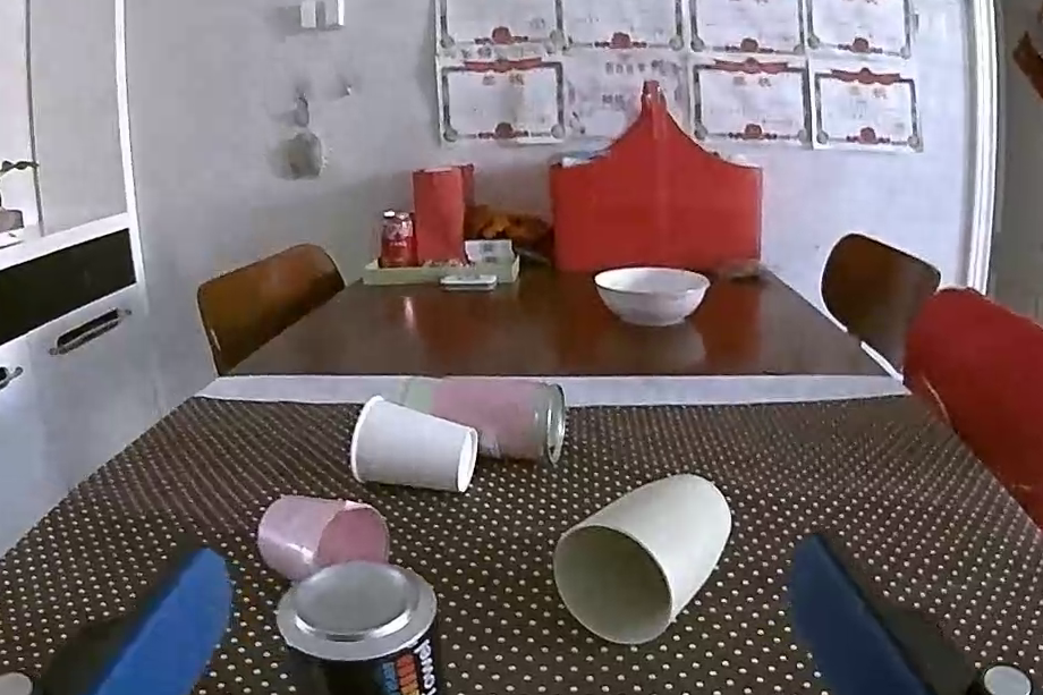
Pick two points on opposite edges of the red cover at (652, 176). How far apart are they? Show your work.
Real size ≈ 41.2 cm
Edges: (550, 176), (761, 176)
Size in pixels = 761 - 550 = 211 px
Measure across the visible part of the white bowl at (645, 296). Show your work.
Real size ≈ 14.8 cm
Edges: (601, 297), (703, 297)
Size in pixels = 703 - 601 = 102 px
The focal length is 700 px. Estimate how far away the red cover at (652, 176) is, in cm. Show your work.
Distance from the camera = focal length * real size / size in pixels = 700 * 41.2 / 211 = 136.7 cm
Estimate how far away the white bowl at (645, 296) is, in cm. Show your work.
Distance from the camera = focal length * real size / size in pixels = 700 * 14.8 / 102 = 101.6 cm
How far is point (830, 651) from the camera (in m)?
0.090
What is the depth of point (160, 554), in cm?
46.8
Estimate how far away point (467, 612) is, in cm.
41.3
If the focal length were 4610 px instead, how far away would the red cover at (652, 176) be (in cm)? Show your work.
Distance from the camera = focal length * real size / size in pixels = 4610 * 41.2 / 211 = 900.2 cm
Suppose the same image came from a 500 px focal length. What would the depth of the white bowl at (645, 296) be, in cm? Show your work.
Distance from the camera = focal length * real size / size in pixels = 500 * 14.8 / 102 = 72.5 cm
